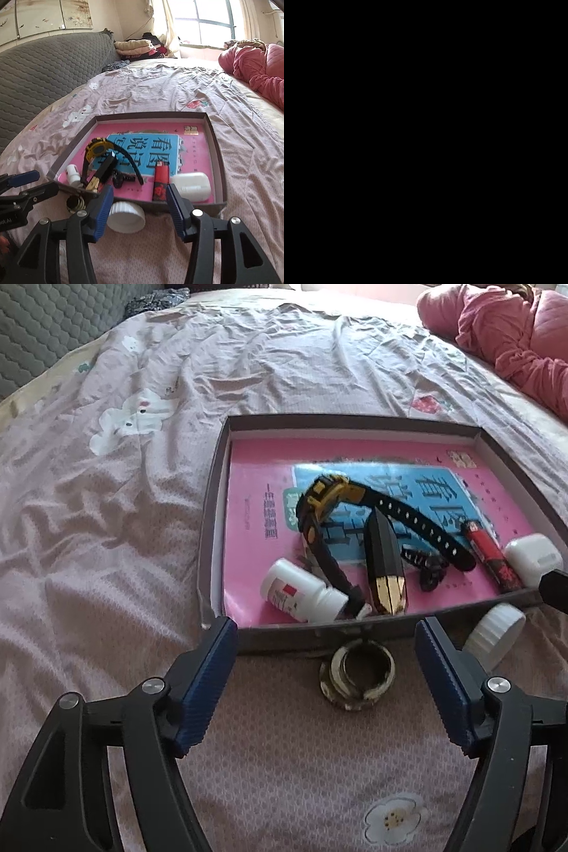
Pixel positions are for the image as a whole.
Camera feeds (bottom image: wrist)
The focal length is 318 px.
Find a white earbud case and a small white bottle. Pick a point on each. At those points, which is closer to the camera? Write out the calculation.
White earbud case: pixel (533, 559), depth: about 21.6 cm
Small white bottle: pixel (301, 592), depth: about 17.1 cm
Depths: 17.1 < 21.6
Answer: small white bottle
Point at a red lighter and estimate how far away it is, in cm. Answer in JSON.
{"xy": [492, 554], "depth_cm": 22.9}
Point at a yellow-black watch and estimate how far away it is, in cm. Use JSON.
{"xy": [329, 500], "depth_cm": 21.5}
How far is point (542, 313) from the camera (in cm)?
65.2
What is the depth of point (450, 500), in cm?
28.5
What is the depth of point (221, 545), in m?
0.213
